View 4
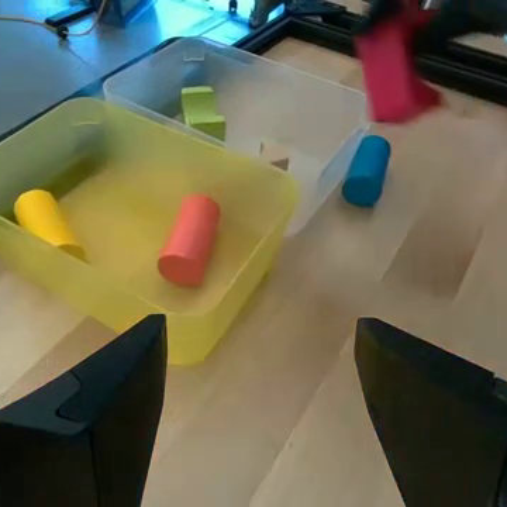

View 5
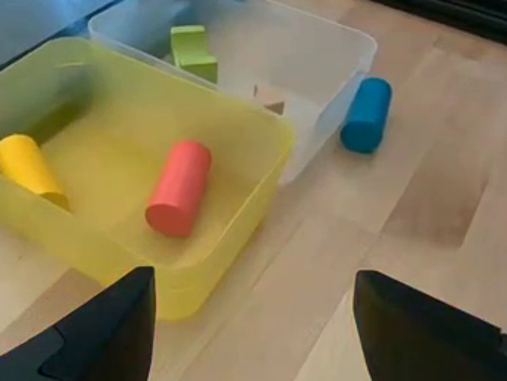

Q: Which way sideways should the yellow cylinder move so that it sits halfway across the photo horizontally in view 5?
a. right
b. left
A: a.
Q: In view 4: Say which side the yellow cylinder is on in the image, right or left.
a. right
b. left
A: b.
